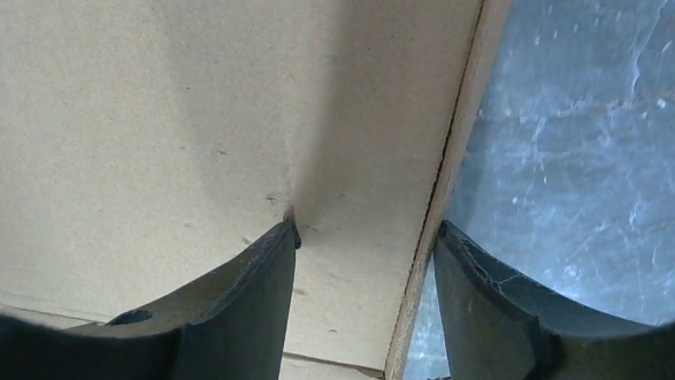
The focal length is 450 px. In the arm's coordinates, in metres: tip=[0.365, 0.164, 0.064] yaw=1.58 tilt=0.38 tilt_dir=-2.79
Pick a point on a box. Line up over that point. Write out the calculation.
Box: at (221, 67)
Where the gripper would land: (369, 200)
Offset right in the image ≈ -0.050 m
Offset up in the image ≈ 0.047 m
Image right, in the arm's axes = (cos(yaw), sin(yaw)) = (cos(1.58), sin(1.58)) = (-0.009, 1.000)
Image up, in the arm's axes = (-sin(yaw), cos(yaw)) = (-1.000, -0.009)
Move = offset right · image right + offset up · image up = -0.050 · (-0.009, 1.000) + 0.047 · (-1.000, -0.009) = (-0.047, -0.050) m
Target = tip + move = (0.365, 0.164) + (-0.047, -0.050) = (0.318, 0.114) m
Length of the move = √((-0.047)² + (-0.050)²) = 0.069 m
Already lined up (within 0.02 m)? 0.069 ≥ 0.02, so no
